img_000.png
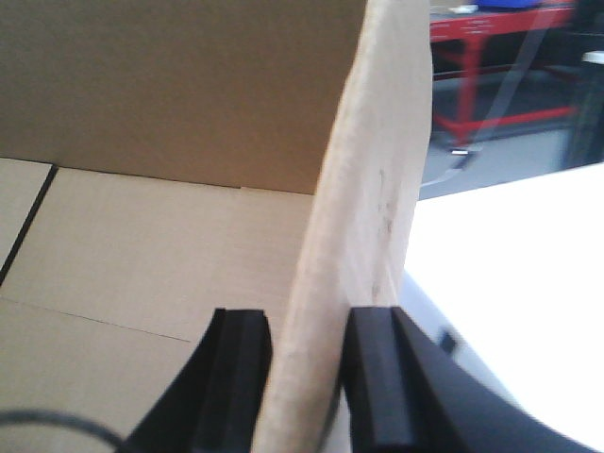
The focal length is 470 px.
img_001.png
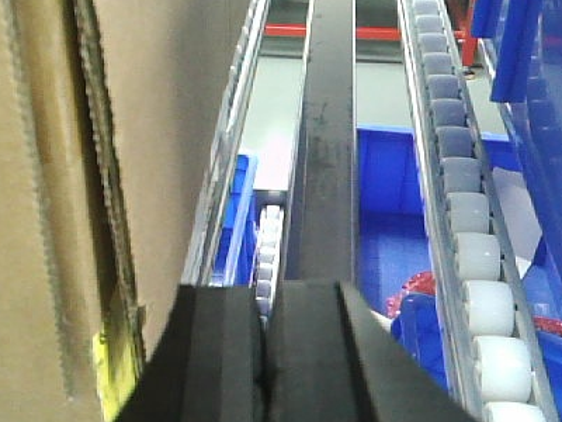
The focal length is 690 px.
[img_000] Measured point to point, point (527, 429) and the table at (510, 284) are 58cm apart.
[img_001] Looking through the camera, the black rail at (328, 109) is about 48cm away.
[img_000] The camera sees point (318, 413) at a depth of 9cm.
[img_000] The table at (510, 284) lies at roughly 59cm from the camera.
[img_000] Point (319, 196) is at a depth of 10cm.
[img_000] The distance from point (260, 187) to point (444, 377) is 29cm.
